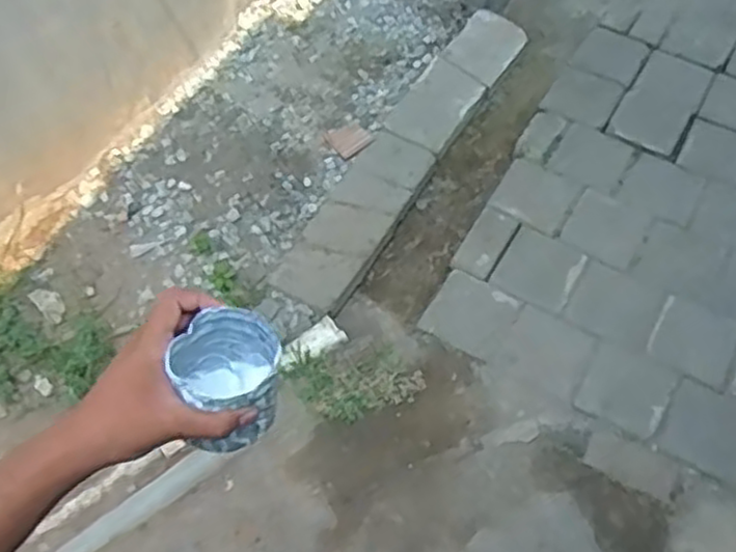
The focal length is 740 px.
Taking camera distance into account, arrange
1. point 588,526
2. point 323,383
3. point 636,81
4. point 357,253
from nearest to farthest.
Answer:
point 588,526 → point 323,383 → point 357,253 → point 636,81

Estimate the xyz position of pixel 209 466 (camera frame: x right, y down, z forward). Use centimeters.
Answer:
(-34.2, 41.2, 162.5)

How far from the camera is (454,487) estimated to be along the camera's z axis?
1.614 meters

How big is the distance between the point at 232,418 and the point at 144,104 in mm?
1665

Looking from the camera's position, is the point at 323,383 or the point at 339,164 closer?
the point at 323,383

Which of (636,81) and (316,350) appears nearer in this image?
(316,350)

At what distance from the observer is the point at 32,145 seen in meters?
1.695

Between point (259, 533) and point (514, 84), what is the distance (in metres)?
1.509

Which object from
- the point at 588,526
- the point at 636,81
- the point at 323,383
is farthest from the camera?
the point at 636,81

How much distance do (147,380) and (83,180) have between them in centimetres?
154.2

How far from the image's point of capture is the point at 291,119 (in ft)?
6.957

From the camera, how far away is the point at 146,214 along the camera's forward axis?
1.917 metres

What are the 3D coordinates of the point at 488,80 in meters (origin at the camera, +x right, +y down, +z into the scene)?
(0.354, -0.575, 2.157)

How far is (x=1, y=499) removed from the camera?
493mm

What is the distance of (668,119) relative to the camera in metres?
2.091

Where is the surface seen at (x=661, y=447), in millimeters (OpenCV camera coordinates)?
(662, 387, 1632)

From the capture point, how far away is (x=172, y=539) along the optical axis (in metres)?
1.570

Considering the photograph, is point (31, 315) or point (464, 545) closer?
point (464, 545)

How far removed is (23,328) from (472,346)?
1032 mm

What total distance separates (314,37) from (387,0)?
0.926 ft

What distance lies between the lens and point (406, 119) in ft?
7.002

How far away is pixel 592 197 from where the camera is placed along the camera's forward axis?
196.3 centimetres

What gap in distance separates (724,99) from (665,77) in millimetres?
179
